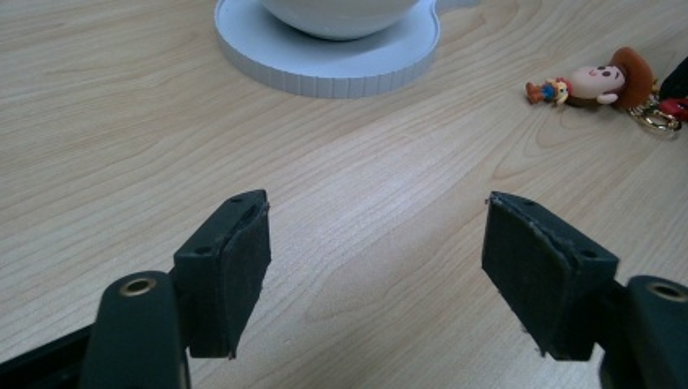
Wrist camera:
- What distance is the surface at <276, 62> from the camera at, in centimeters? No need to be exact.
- About 22 centimeters.
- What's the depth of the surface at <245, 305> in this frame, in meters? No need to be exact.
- The depth is 0.08 meters.
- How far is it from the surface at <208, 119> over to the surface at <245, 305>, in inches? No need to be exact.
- approx 6 inches
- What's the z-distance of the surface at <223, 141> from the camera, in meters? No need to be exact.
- Approximately 0.20 meters.
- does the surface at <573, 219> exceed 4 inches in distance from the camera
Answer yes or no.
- Yes.
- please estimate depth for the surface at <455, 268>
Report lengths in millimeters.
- Its depth is about 161 millimeters.
